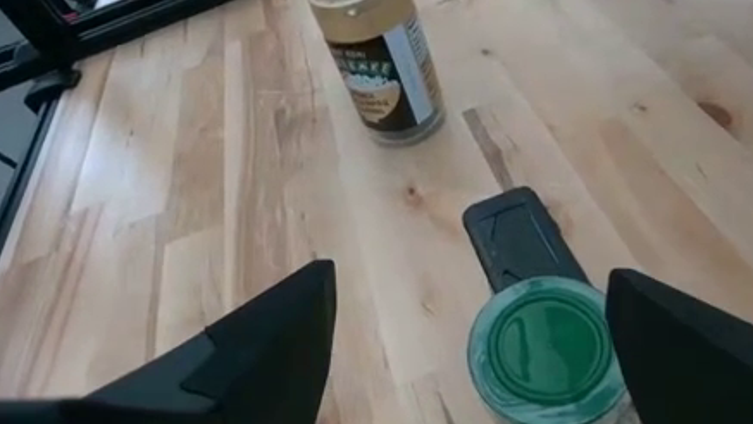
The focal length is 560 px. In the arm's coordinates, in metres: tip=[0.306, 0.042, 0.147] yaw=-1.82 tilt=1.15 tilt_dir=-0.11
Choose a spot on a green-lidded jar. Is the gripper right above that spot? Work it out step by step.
Green-lidded jar: pixel (547, 362)
Going straight down, the gripper lands at: (522, 396)
Gap right in the image ≈ 0.008 m
Gap up in the image ≈ 0.008 m
Image right, in the arm's axes = (cos(yaw), sin(yaw)) = (cos(-1.82), sin(-1.82)) = (-0.247, -0.969)
Image up, in the arm's axes = (-sin(yaw), cos(yaw)) = (0.969, -0.247)
Move = gap right * image right + gap up * image up = 0.008 * (-0.247, -0.969) + 0.008 * (0.969, -0.247) = (0.006, -0.010) m
Goal = tip + move = (0.306, 0.042) + (0.006, -0.010) = (0.312, 0.032) m
Length of the move = sqrt(0.006^2 + (-0.010)^2) = 0.012 m
Lined up (within 0.02 m)? 0.012 < 0.02, so yes
